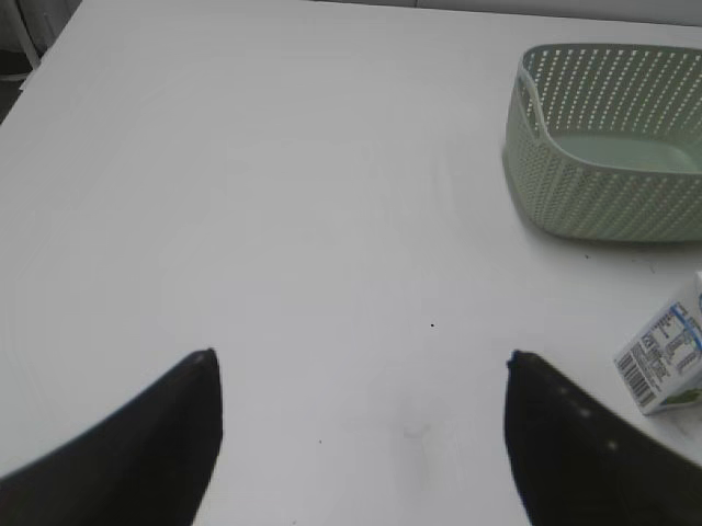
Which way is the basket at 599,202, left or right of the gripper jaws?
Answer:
right
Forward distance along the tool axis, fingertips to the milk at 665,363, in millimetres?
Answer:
around 163 mm
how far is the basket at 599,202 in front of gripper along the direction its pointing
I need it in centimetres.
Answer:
around 26.2 cm
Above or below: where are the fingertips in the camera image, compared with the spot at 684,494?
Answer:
above
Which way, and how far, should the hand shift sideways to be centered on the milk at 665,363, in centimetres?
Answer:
right by 17.1 cm
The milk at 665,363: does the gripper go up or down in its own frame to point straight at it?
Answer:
down
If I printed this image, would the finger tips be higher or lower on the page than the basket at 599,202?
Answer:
lower
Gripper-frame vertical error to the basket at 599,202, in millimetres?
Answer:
down by 29 mm
